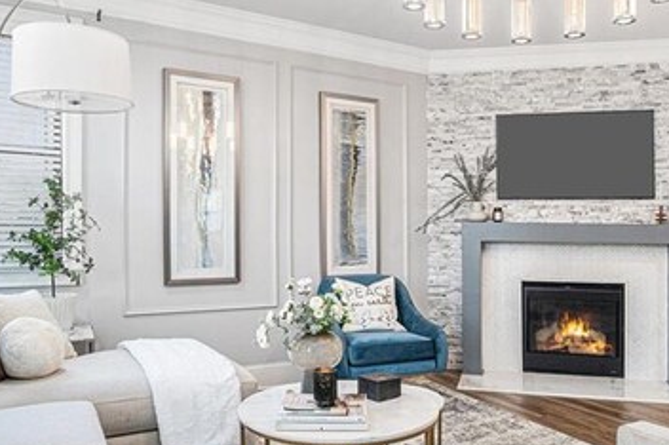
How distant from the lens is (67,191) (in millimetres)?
3760

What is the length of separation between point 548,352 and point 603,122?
1.96 meters

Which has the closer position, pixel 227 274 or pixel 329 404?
pixel 329 404

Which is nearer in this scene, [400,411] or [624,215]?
[400,411]

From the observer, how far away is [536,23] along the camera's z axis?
4.29 m

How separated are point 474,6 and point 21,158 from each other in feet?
9.26

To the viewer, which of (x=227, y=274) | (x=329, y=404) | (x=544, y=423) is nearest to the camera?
(x=329, y=404)

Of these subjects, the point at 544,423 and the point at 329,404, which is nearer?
the point at 329,404

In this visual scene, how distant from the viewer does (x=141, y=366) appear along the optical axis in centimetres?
278

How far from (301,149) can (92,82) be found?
7.30 feet

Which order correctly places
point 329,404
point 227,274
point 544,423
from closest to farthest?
point 329,404 < point 544,423 < point 227,274

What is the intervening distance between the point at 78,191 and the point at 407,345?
2.32 metres

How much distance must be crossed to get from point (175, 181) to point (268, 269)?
928 mm

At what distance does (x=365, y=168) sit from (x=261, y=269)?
1.23 metres

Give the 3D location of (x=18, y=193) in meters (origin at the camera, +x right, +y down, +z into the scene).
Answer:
(-1.92, -0.17, 3.65)

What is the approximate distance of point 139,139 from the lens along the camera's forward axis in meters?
3.99

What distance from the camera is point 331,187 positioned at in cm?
468

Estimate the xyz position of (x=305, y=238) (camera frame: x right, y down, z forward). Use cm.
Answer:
(-22, 13, 455)

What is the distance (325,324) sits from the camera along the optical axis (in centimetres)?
229

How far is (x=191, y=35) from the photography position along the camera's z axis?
415 cm

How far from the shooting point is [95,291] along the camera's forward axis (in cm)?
383

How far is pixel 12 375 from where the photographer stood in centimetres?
263

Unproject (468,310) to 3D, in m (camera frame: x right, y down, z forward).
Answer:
(1.12, 0.74, 4.71)
